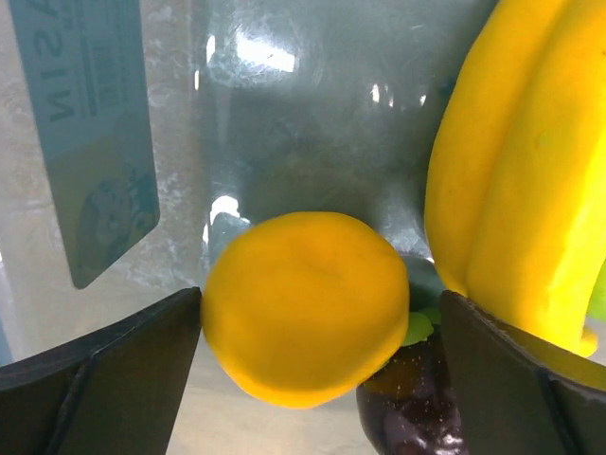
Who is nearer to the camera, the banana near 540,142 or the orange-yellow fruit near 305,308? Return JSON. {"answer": "banana"}
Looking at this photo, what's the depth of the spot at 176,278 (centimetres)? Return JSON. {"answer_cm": 20.3}
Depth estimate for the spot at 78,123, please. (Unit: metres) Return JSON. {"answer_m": 0.124}
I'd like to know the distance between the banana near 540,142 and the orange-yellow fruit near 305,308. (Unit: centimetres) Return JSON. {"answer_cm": 8.3}
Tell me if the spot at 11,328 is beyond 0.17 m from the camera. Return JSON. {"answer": true}
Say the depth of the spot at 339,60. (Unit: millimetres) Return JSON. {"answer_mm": 153}
